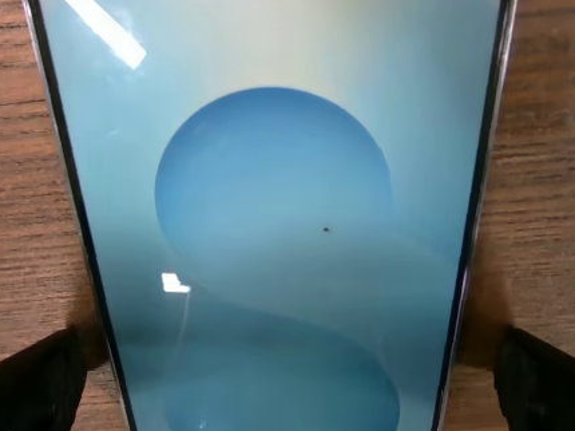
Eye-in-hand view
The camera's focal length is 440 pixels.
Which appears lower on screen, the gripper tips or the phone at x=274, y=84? the gripper tips
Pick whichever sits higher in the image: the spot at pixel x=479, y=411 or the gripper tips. the gripper tips
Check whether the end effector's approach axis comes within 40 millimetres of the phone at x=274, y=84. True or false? false
